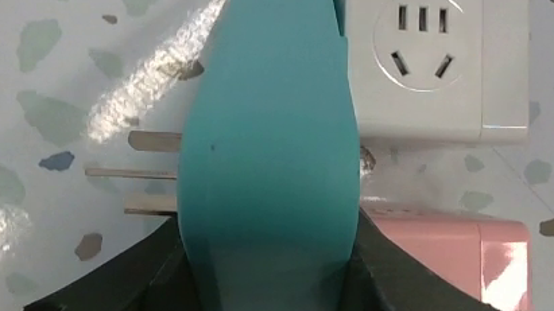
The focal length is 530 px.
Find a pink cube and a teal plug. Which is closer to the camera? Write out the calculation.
Pink cube: pixel (479, 252), depth ≈ 15.1 cm
Teal plug: pixel (270, 140), depth ≈ 9.3 cm
Compare the depths: 9.3 < 15.1
Closer to the camera: teal plug
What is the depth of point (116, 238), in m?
0.19
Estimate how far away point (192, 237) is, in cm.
9.5
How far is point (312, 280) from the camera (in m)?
0.11
